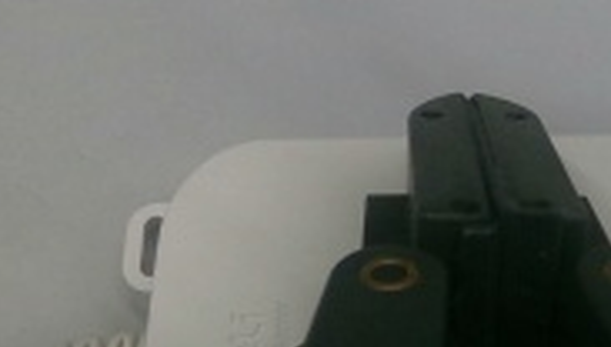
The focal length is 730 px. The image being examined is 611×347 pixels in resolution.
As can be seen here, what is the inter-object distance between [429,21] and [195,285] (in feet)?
0.328

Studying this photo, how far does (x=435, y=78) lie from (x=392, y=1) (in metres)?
0.023

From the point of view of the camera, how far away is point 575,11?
7.03 inches

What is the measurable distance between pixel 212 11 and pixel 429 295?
0.132 metres

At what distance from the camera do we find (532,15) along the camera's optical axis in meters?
0.179

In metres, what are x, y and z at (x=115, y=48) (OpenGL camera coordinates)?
(-0.046, 0.031, -0.183)

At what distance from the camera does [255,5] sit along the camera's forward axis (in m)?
0.184

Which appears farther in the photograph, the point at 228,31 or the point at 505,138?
the point at 228,31

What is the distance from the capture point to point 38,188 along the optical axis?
0.567ft

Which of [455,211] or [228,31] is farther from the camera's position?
[228,31]

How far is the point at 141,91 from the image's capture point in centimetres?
17.9

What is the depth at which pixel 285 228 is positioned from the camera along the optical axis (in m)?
0.119

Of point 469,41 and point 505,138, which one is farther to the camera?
point 469,41

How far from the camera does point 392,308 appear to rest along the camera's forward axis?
6.7 centimetres

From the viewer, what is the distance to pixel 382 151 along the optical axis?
0.429ft

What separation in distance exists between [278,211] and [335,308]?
5.5cm

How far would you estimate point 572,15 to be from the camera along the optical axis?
0.178m

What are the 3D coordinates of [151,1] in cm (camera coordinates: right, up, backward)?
(-3.8, 4.4, -18.6)

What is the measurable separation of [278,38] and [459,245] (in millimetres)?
115

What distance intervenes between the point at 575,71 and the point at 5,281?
0.140 m

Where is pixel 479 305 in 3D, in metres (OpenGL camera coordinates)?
(0.019, -0.014, -0.078)
